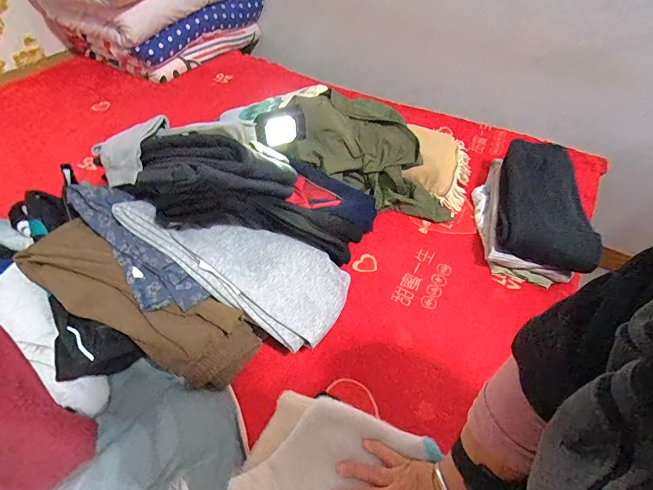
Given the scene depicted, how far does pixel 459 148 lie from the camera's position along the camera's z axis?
1.062 m

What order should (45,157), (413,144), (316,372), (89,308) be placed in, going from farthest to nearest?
(45,157) → (413,144) → (316,372) → (89,308)

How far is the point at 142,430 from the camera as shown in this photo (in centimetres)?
53.8

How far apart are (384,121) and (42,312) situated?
84.9 cm

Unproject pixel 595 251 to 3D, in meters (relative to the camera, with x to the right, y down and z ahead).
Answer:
(0.637, 0.015, 0.853)

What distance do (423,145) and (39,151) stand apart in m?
1.215

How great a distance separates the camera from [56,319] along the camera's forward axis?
583 mm

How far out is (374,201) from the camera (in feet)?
3.039

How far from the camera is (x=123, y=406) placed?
59.1 cm

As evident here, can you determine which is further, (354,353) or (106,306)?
(354,353)

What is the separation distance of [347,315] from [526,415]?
42.9 cm

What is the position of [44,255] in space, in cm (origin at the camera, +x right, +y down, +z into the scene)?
(-47.3, 1.7, 60.2)

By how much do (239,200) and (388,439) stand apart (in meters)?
0.450

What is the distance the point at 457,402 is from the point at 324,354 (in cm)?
24.8

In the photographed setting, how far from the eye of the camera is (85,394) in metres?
0.577

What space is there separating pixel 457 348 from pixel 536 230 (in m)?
0.355

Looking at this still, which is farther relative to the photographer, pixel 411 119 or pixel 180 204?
pixel 411 119

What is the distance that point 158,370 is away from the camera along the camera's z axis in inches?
24.52

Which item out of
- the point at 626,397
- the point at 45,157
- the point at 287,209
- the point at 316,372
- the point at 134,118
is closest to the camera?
the point at 626,397

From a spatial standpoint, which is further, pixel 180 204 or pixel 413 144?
pixel 413 144

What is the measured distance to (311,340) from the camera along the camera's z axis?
0.640 metres

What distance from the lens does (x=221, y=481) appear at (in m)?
0.522

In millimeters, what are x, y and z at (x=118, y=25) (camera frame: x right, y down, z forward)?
(-696, -733, 1204)
